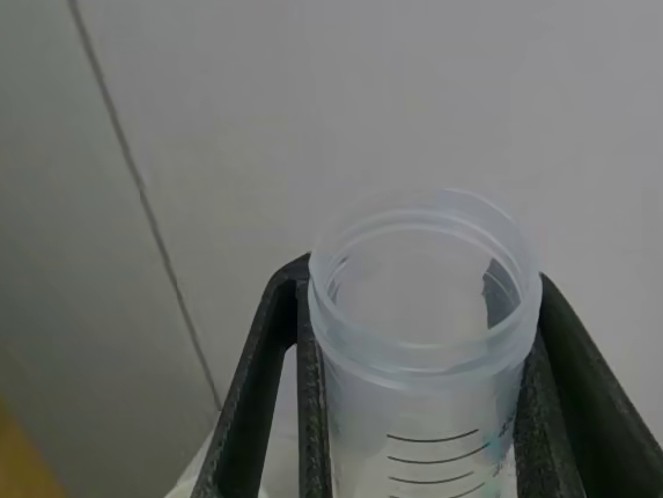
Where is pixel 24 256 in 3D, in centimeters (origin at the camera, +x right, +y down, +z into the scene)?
(-29.2, 0.8, 72.2)

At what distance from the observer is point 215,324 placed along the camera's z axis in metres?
0.624

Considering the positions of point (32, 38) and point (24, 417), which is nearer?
point (32, 38)

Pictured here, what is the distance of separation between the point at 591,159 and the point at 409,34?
11.6cm

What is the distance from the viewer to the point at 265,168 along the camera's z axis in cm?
49.9

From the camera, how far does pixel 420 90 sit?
41.5 centimetres

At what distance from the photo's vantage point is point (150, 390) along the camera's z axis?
75.7 cm

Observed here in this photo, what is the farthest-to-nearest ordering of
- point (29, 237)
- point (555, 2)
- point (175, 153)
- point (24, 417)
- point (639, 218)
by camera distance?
point (24, 417)
point (29, 237)
point (175, 153)
point (639, 218)
point (555, 2)

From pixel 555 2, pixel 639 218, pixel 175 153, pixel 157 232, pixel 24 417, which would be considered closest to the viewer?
pixel 555 2

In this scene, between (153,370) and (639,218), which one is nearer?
(639,218)

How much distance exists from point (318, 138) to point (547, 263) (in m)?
0.158

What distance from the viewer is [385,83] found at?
0.423 meters

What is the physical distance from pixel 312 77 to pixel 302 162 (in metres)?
0.061

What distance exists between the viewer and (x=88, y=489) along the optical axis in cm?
105.4

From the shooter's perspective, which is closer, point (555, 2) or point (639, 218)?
point (555, 2)

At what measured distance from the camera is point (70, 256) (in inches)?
26.76

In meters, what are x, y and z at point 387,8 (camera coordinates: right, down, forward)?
(0.029, -0.124, 0.396)

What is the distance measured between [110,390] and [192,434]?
111mm

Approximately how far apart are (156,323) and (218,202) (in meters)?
0.183

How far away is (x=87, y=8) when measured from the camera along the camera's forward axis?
49.0 centimetres

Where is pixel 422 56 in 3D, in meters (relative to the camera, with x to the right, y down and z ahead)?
(0.049, -0.101, 0.403)

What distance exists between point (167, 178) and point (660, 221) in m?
0.332

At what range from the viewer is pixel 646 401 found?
0.471 metres
